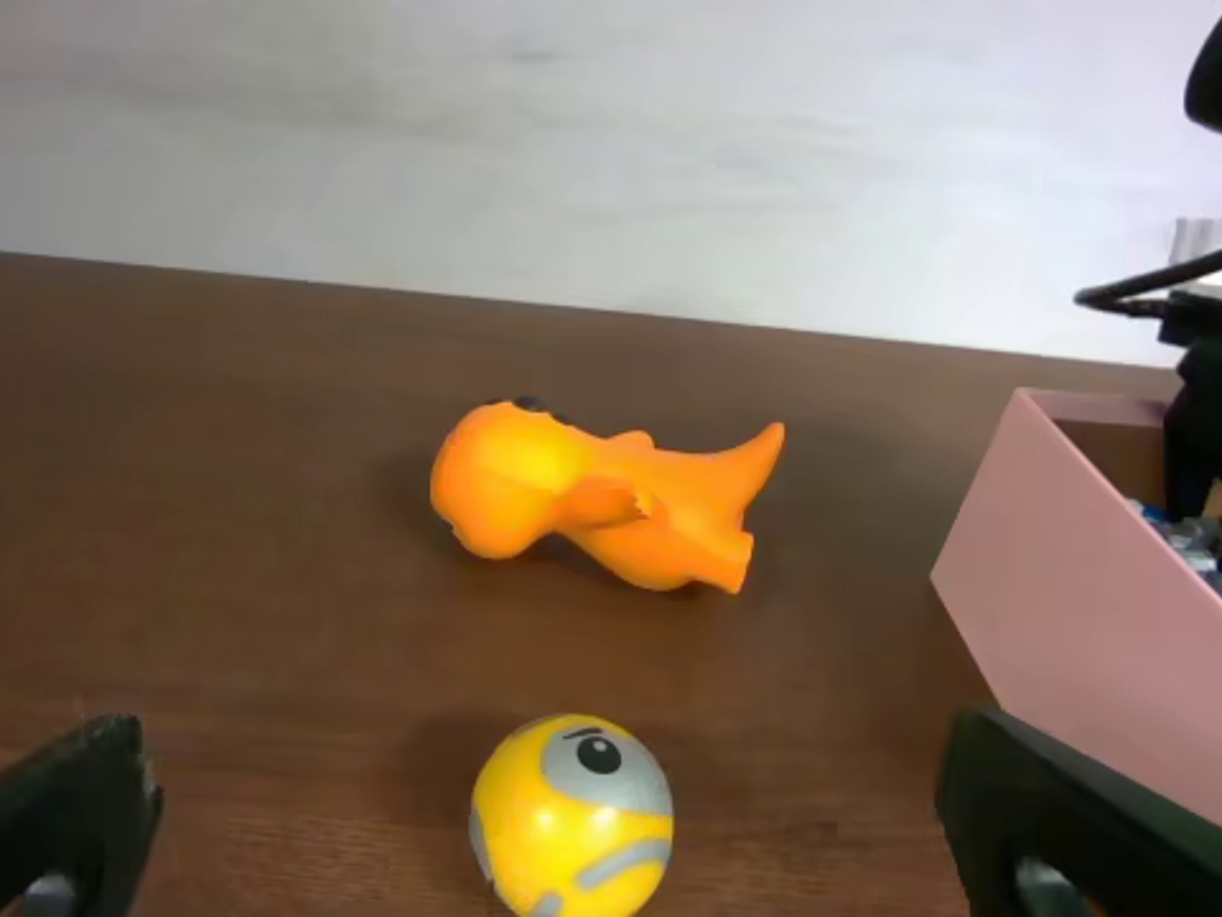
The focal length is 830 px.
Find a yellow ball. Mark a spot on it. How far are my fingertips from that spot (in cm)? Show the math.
Where the fingertips would meet: at (548, 753), depth ≈ 9.5 cm
Yellow ball: at (576, 816), depth ≈ 21.7 cm
Ahead = object depth - fingertip depth = 21.7 - 9.5 = 12.2 cm
Right of the fingertips ≈ 0.6 cm
Down from the fingertips ≈ 6.0 cm
Distance = √(ahead² + right² + down²) = √(12.2² + 0.6² + 6.0²) = 13.6 cm
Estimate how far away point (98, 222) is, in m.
0.602
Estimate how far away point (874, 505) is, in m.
0.433
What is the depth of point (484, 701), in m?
0.303
